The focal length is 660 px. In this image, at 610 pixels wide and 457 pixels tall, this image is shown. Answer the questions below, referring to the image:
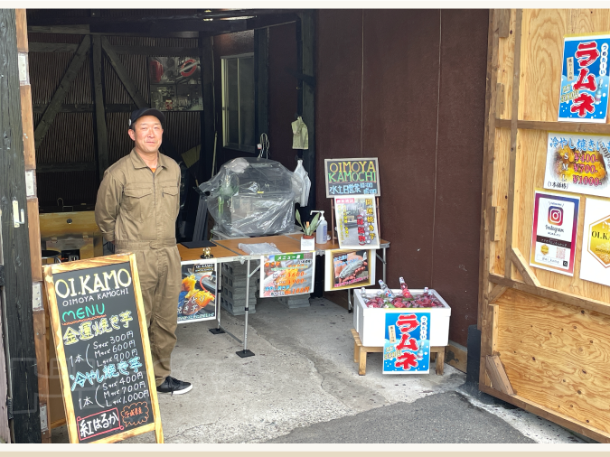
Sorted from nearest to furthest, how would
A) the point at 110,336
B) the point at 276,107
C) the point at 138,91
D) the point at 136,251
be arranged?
the point at 110,336 → the point at 136,251 → the point at 276,107 → the point at 138,91

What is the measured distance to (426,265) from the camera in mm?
6426

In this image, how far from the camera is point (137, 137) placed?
500cm

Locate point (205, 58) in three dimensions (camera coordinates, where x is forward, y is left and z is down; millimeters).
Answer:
(12238, 1840, -3153)

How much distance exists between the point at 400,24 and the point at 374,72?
64cm

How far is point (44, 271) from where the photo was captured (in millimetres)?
3965

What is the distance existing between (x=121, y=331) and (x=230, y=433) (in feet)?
3.78

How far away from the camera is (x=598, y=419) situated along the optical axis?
177 inches

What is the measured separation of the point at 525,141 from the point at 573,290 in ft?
3.73

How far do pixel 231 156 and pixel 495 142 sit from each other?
7.00 meters

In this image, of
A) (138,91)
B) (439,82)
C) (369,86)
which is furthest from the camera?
(138,91)

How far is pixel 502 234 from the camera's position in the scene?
517 centimetres

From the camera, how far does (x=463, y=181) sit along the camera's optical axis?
228 inches

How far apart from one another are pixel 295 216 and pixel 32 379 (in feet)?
14.6

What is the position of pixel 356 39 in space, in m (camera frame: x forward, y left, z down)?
(7.20, -0.56, -2.07)

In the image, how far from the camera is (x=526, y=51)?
477 centimetres

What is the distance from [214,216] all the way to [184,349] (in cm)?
185

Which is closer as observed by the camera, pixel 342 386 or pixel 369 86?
pixel 342 386

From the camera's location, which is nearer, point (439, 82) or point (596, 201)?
point (596, 201)

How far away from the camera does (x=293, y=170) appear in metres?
8.77

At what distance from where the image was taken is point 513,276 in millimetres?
5076

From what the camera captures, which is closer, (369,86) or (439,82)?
(439,82)

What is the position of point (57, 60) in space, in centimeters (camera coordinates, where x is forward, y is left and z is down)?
(1146, 429, -292)
